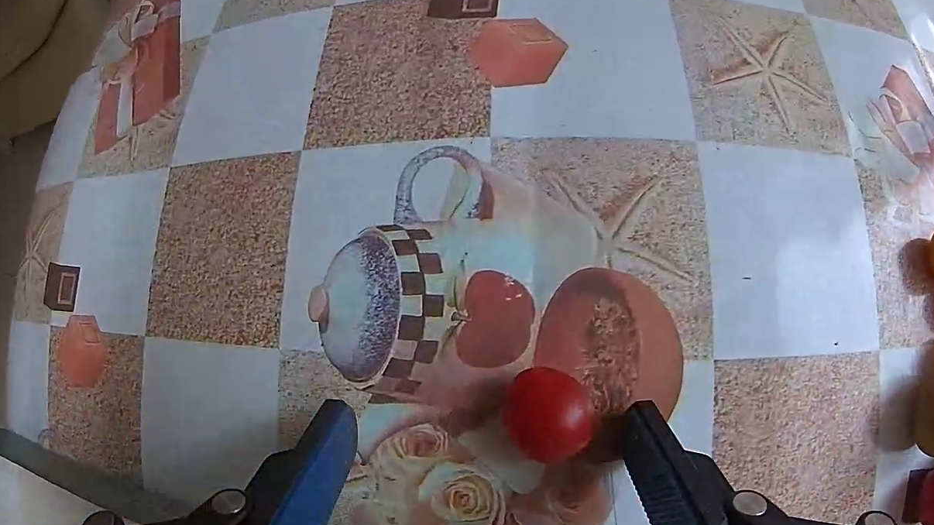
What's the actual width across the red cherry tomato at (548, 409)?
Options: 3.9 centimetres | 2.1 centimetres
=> 2.1 centimetres
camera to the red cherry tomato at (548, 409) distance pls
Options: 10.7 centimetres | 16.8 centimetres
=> 10.7 centimetres
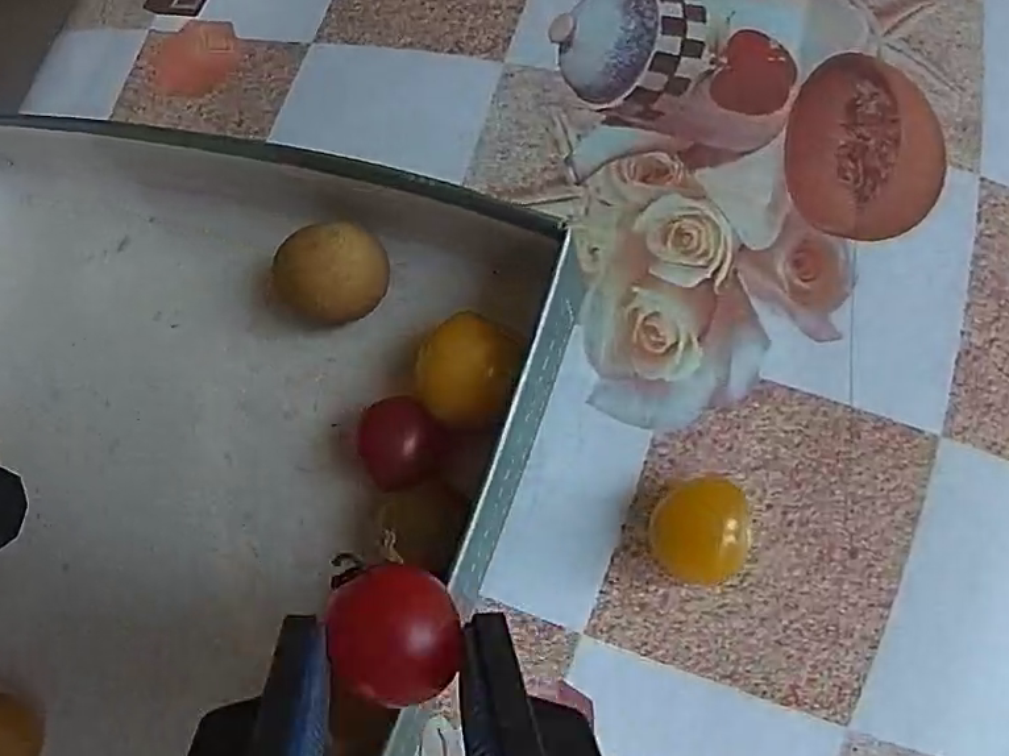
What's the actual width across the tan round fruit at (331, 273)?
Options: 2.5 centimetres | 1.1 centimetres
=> 2.5 centimetres
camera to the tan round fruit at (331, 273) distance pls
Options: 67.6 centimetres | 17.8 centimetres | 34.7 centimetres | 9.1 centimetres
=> 17.8 centimetres
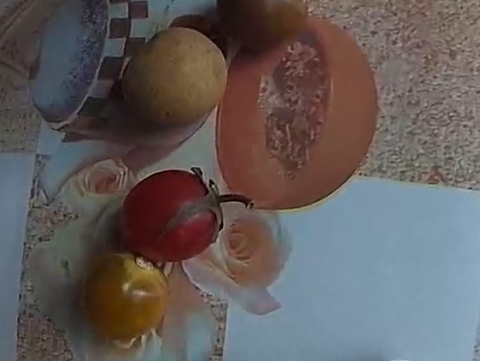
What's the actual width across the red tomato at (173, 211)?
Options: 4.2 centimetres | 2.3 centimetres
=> 2.3 centimetres
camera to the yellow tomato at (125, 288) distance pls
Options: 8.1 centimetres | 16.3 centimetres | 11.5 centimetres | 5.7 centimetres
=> 11.5 centimetres
